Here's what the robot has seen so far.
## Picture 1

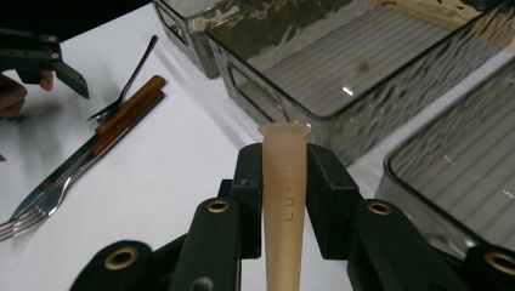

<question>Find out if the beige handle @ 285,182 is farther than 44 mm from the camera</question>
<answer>Yep</answer>
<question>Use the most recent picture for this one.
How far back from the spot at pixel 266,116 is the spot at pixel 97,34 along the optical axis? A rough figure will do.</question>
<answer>~224 mm</answer>
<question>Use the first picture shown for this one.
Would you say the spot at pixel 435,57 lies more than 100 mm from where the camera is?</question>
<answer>Yep</answer>
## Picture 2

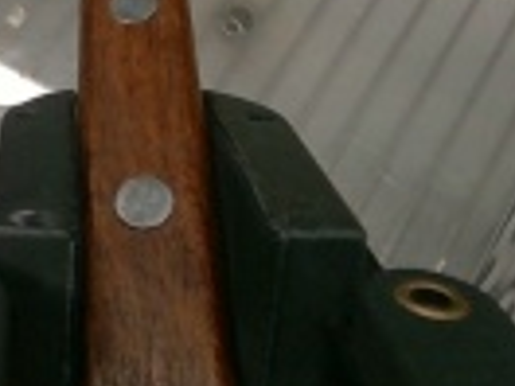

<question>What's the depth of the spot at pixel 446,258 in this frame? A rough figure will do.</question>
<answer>~199 mm</answer>
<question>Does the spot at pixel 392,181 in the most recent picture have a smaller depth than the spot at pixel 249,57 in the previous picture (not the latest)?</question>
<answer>Yep</answer>
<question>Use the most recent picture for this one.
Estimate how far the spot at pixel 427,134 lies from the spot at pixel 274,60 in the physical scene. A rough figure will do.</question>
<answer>~38 mm</answer>
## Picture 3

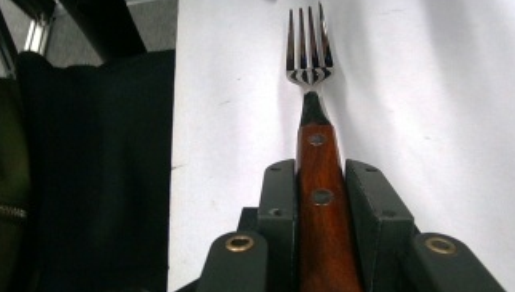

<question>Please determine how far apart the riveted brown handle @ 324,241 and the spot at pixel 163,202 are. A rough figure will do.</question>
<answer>~182 mm</answer>
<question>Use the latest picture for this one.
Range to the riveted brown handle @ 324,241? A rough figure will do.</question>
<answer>~78 mm</answer>
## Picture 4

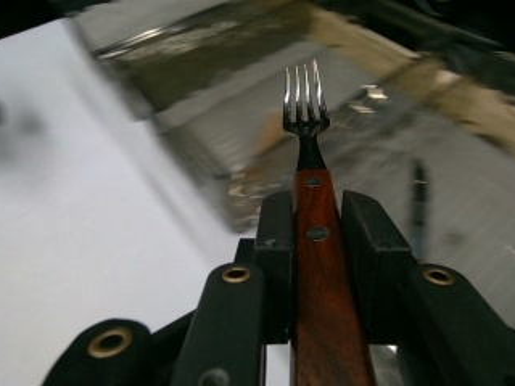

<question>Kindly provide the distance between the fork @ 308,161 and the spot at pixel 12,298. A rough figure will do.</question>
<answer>~267 mm</answer>
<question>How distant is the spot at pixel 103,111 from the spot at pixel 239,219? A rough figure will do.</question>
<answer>~226 mm</answer>
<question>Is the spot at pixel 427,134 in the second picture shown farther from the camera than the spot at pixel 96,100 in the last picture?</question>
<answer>Nope</answer>
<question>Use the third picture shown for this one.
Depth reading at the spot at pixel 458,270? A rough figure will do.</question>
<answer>~58 mm</answer>
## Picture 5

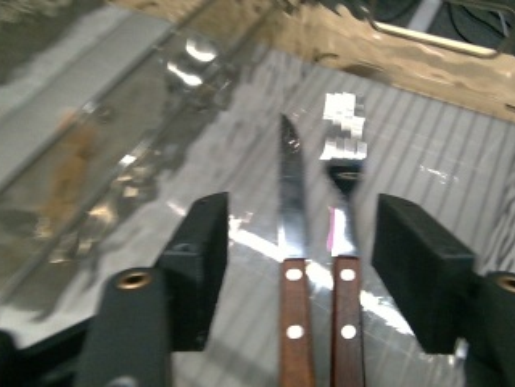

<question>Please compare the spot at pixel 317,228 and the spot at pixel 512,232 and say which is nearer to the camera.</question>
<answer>The spot at pixel 512,232</answer>
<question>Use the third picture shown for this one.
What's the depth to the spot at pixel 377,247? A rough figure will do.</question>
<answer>~70 mm</answer>
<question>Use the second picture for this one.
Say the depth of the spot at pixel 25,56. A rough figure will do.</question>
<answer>~200 mm</answer>
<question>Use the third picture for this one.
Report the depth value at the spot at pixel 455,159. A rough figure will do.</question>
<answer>~154 mm</answer>
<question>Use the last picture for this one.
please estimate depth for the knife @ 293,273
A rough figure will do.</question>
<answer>~176 mm</answer>
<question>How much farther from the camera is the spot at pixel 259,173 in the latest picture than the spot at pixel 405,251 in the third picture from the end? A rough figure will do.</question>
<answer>150 mm</answer>
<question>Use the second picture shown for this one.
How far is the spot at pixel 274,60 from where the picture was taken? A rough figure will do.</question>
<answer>~209 mm</answer>
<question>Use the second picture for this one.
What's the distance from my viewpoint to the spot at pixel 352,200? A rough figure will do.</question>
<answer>~200 mm</answer>
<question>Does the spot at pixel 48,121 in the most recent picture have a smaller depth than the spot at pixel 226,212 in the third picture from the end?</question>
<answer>Nope</answer>
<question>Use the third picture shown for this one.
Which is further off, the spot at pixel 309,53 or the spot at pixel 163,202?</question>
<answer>The spot at pixel 163,202</answer>
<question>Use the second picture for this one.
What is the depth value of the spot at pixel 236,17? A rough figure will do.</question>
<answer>~211 mm</answer>
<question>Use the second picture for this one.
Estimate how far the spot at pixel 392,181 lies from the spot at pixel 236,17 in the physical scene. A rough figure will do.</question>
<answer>~53 mm</answer>
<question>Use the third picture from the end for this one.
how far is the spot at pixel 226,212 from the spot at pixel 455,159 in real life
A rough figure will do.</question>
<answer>~111 mm</answer>
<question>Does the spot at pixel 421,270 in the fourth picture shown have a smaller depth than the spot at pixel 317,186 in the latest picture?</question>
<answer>Yep</answer>
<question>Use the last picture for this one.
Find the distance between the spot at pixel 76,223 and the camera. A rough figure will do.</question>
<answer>~180 mm</answer>
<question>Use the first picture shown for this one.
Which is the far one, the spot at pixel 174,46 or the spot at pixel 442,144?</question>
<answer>The spot at pixel 174,46</answer>
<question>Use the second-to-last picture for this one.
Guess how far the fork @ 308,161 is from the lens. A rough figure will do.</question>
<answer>~139 mm</answer>
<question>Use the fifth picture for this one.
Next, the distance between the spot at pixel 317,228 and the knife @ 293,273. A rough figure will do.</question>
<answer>~33 mm</answer>
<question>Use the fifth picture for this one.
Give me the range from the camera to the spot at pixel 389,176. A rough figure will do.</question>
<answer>~207 mm</answer>
